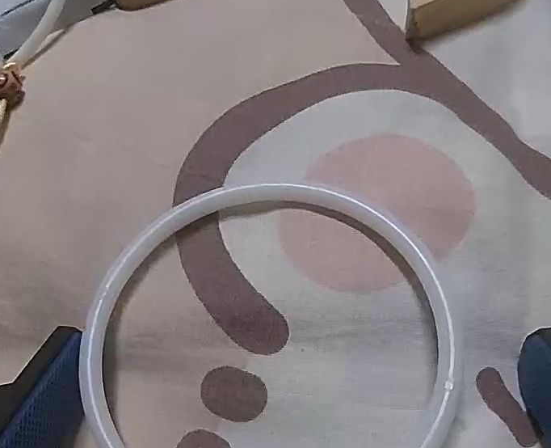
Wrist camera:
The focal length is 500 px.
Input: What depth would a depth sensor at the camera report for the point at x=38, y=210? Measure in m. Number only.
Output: 0.121
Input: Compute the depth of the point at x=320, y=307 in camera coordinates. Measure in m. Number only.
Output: 0.105
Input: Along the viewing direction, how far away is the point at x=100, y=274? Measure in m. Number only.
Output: 0.111
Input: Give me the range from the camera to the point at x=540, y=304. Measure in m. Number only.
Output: 0.101
